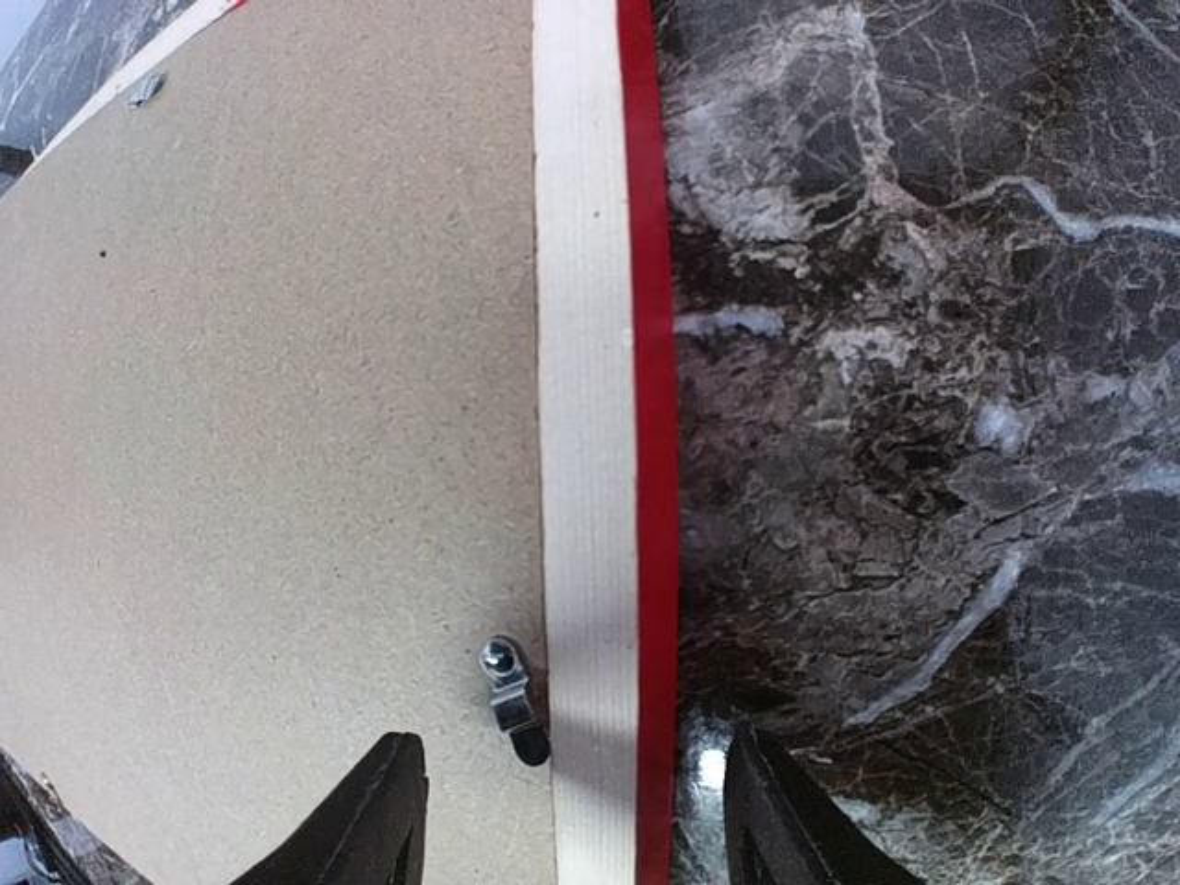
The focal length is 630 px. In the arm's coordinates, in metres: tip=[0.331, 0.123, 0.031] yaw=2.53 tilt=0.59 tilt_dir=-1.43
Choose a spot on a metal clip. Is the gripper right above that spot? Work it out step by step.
Metal clip: pixel (502, 659)
Going straight down, the gripper lands at: (605, 732)
Gap right in the picture ≈ -0.021 m
Gap up in the picture ≈ 0.011 m
Picture right, in the arm's axes = (cos(yaw), sin(yaw)) = (cos(2.53), sin(2.53)) = (-0.819, 0.574)
Picture up, in the arm's axes = (-sin(yaw), cos(yaw)) = (-0.574, -0.819)
Move = gap right × picture right + gap up × picture up = -0.021 × (-0.819, 0.574) + 0.011 × (-0.574, -0.819) = (0.011, -0.021) m
New position = tip + move = (0.331, 0.123) + (0.011, -0.021) = (0.342, 0.102) m
Length of the move = √(0.011² + (-0.021)²) = 0.024 m
Lined up (within 0.02 m)? 0.024 ≥ 0.02, so no
